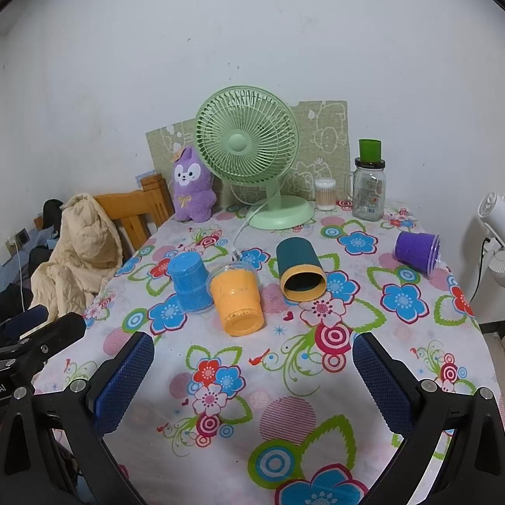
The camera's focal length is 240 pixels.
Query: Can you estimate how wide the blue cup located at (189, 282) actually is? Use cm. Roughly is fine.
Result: about 6 cm
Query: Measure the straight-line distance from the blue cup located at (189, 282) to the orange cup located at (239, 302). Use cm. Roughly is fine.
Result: about 9 cm
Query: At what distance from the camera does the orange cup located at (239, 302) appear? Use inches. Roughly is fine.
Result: about 12 in
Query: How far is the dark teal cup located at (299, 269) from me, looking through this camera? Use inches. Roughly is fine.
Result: about 13 in
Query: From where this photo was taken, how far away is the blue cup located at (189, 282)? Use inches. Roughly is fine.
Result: about 13 in
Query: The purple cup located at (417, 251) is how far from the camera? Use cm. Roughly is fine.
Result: about 32 cm
